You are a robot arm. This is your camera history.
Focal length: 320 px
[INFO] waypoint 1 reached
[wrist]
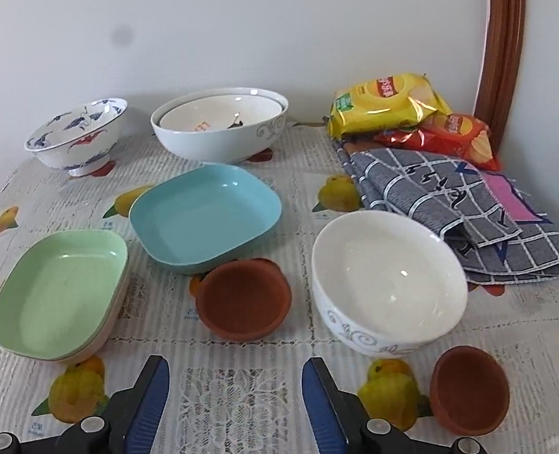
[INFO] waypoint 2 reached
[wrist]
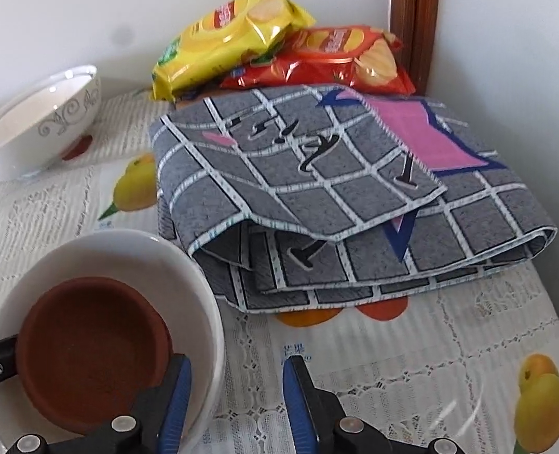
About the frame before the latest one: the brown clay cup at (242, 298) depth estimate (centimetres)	25
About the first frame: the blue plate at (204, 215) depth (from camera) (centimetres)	34
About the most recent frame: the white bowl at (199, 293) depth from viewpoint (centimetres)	12
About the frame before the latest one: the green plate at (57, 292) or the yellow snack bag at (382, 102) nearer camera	green plate
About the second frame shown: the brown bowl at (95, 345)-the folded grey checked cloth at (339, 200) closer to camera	brown bowl
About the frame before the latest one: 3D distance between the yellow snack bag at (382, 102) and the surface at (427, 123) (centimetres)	8
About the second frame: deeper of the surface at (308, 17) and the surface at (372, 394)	surface at (308, 17)
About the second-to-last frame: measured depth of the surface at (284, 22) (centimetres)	46
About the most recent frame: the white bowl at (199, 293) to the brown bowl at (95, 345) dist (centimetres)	6
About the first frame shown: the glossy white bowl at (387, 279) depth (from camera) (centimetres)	26
